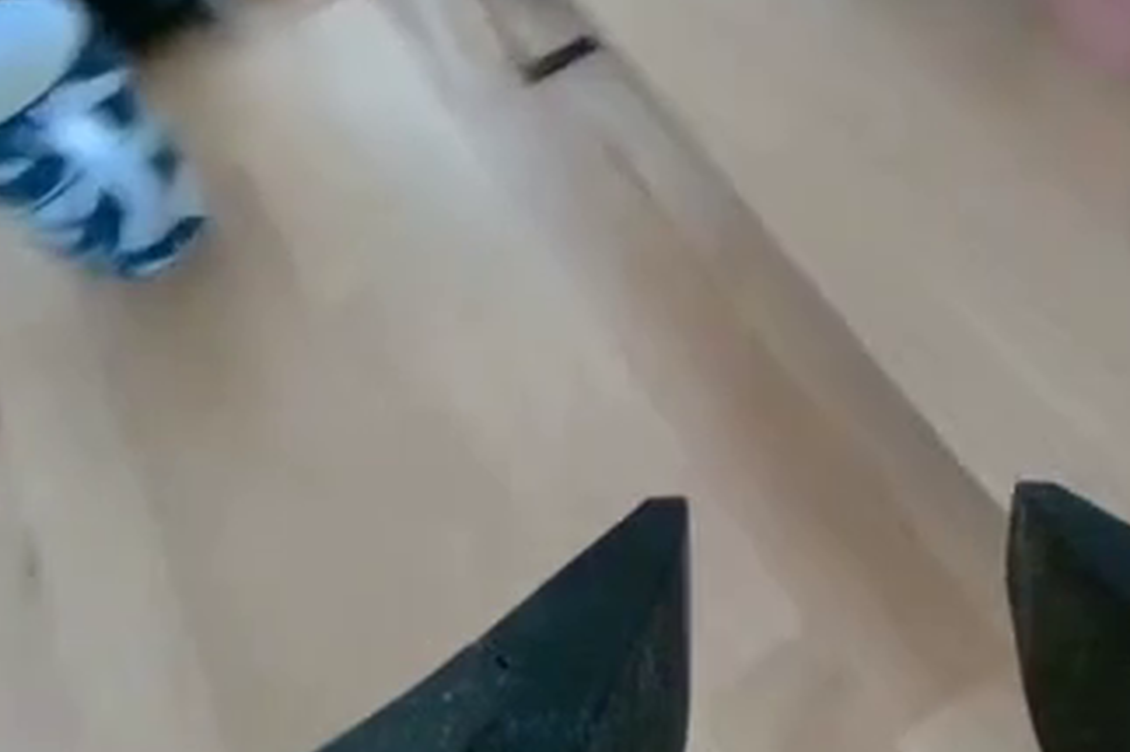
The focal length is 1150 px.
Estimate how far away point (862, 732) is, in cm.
35.6
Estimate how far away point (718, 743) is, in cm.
36.2
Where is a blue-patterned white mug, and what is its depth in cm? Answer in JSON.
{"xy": [15, 92], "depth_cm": 43.4}
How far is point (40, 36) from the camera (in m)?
0.448
